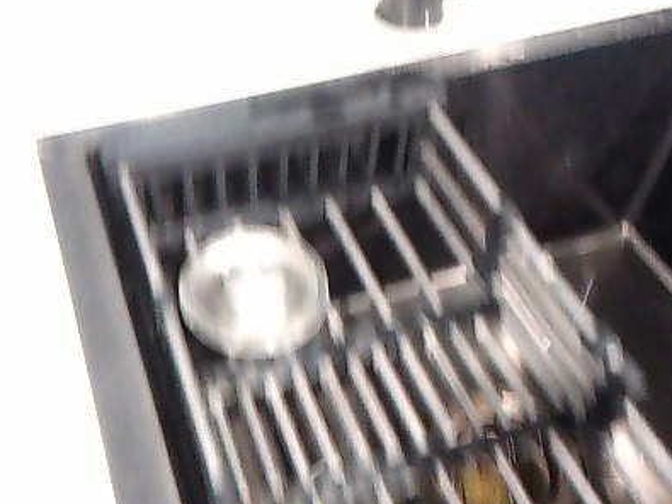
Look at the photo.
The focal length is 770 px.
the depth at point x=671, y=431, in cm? About 56.5cm.
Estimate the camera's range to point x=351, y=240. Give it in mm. About 490mm.
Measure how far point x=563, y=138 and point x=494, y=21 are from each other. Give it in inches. About 4.0in.
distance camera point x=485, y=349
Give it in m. About 0.445m.
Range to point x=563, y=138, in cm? About 58.7cm.
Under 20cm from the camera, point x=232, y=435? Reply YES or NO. NO.
